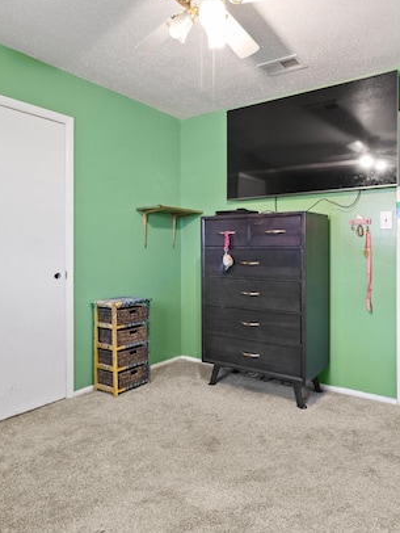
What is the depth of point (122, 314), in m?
2.94
